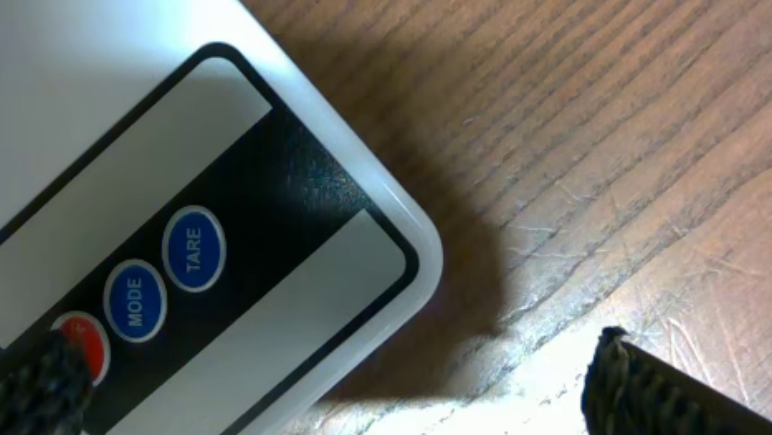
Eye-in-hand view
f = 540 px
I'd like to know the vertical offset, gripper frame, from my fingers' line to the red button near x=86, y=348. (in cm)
Up 0.4 cm

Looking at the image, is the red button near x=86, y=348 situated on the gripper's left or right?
Left

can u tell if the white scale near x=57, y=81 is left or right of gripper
Left

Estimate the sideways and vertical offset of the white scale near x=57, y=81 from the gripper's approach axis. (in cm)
Left 4.6 cm, up 4.8 cm

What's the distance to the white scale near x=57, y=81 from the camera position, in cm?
8.7 cm

